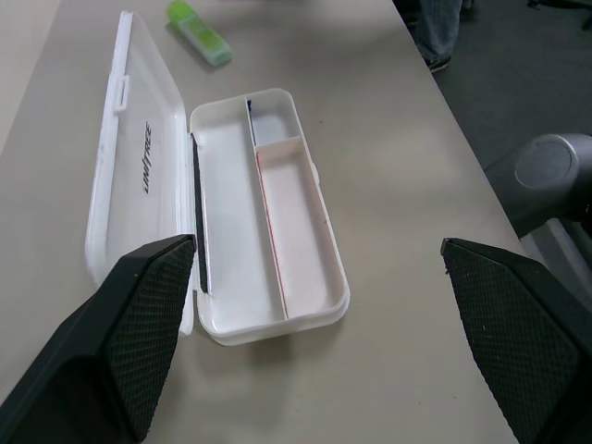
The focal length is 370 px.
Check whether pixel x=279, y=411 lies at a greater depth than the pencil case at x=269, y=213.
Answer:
Nope.
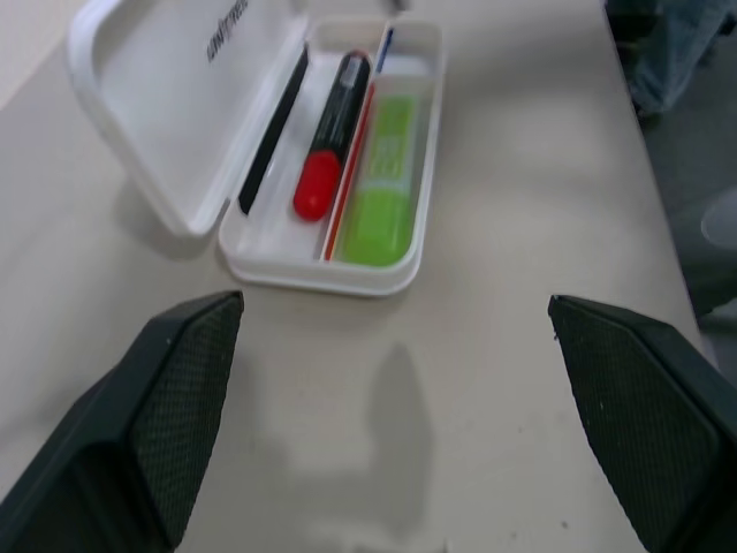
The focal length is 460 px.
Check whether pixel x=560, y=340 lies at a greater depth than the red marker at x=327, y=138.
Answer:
Nope.
